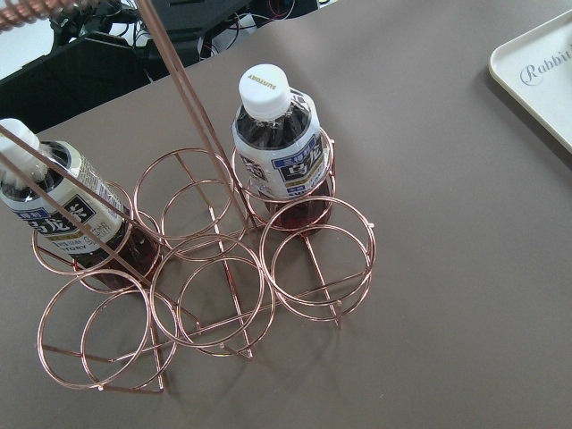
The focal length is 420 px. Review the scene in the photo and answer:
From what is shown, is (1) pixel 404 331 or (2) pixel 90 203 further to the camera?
(1) pixel 404 331

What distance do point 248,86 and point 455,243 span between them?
0.900ft

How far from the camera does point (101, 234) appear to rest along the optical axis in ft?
1.084

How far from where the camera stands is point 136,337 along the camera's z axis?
41.6 cm

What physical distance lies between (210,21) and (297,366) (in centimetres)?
44.6

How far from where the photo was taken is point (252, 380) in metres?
0.386

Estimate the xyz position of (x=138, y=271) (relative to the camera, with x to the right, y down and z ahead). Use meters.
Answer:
(-0.138, 0.050, 0.385)

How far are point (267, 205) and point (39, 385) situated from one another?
292mm

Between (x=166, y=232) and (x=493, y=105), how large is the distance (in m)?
0.399

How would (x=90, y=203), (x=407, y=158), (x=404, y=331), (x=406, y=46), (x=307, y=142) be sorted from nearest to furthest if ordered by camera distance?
1. (x=307, y=142)
2. (x=90, y=203)
3. (x=404, y=331)
4. (x=407, y=158)
5. (x=406, y=46)

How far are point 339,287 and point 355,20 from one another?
0.368 metres

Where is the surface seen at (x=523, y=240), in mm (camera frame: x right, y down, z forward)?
(233, 24, 408)

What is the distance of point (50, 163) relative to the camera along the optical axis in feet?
0.884

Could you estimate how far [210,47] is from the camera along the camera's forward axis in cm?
60.9

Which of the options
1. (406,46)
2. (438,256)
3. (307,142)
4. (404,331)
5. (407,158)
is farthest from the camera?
(406,46)

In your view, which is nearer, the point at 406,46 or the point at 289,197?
the point at 289,197

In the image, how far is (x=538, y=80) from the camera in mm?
481

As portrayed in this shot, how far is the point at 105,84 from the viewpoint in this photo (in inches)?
23.76

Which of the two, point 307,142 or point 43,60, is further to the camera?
point 43,60

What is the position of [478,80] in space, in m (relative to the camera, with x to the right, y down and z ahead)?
(0.228, -0.162, 0.494)

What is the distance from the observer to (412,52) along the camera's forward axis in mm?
524

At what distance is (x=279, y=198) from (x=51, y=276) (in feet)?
0.958

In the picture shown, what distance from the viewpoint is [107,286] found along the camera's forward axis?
0.411 m
